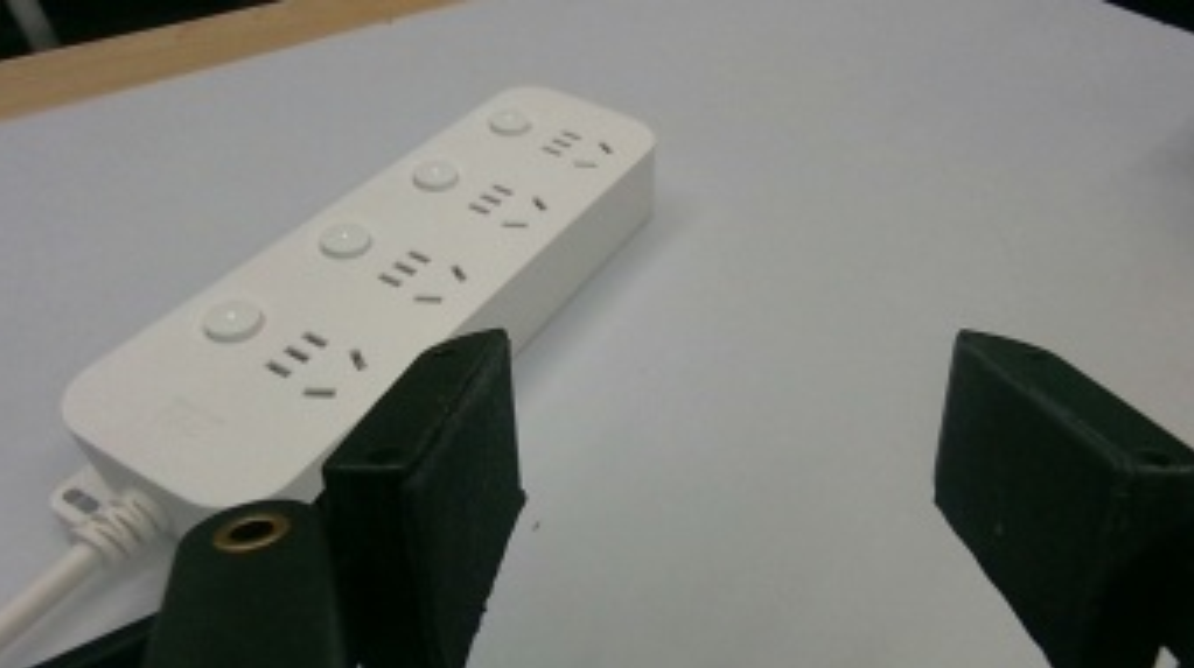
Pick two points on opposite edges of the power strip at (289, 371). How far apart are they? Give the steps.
Actual span ≈ 21.1 cm
Endpoints: (73, 515), (648, 134)
Apparent span = √((648 − 73)² + (515 − 134)²) = 690 px
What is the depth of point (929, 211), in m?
0.324
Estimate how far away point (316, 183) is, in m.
0.298
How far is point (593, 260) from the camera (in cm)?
26.7
